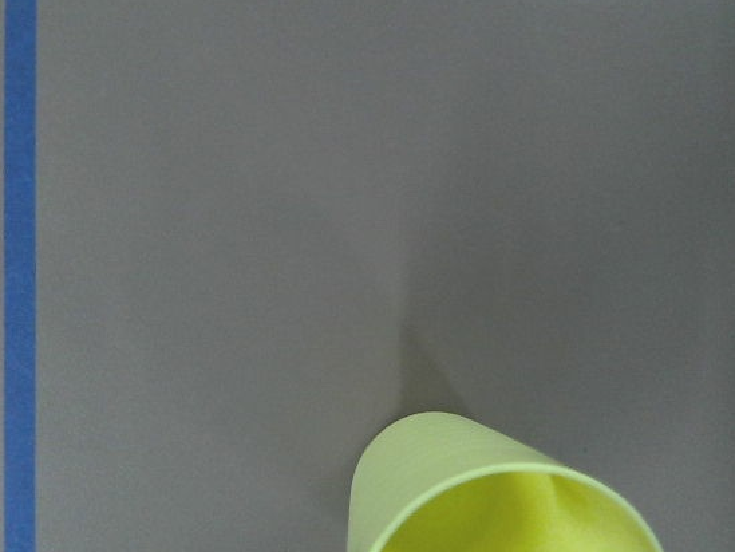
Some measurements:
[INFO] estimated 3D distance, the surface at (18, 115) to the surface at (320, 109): 0.100 m
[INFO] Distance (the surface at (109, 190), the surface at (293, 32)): 0.082 m
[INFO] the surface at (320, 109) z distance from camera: 0.213 m
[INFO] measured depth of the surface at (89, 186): 0.204 m
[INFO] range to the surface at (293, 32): 0.210 m
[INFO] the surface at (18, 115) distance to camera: 0.200 m
